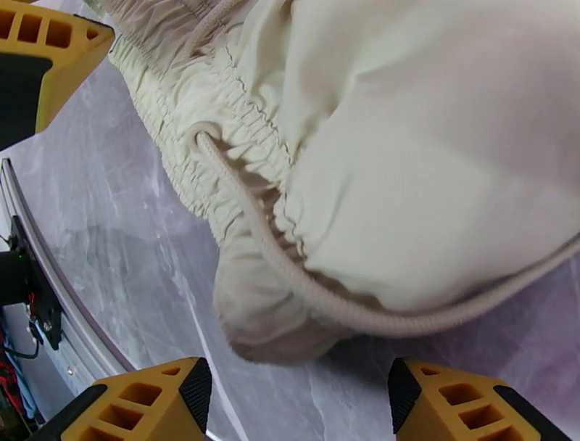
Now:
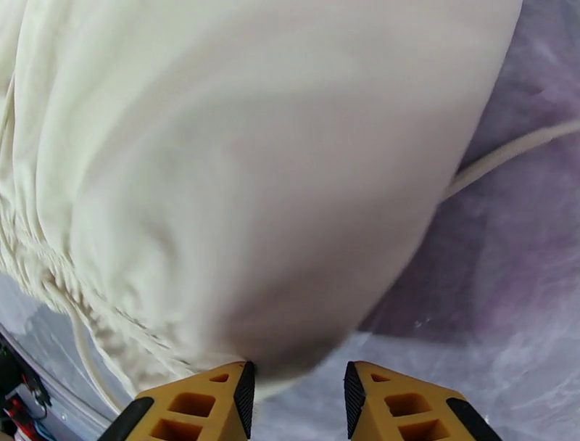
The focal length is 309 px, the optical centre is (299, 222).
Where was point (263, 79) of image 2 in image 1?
out of view
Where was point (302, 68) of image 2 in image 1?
out of view
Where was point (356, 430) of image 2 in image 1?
on the gripper
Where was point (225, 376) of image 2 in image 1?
on the gripper
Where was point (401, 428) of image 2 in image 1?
on the gripper
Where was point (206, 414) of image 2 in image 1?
on the gripper
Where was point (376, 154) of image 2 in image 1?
out of view
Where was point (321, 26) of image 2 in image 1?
out of view
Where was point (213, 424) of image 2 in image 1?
on the gripper
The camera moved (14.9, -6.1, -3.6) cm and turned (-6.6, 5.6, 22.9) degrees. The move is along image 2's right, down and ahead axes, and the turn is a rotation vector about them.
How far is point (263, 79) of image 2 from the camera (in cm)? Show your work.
Match in image 1: out of view, so can't triangulate
Depth by eye: about 9.0 cm
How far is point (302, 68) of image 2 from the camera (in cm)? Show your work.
Match in image 1: out of view, so can't triangulate
Depth by eye: about 8.7 cm
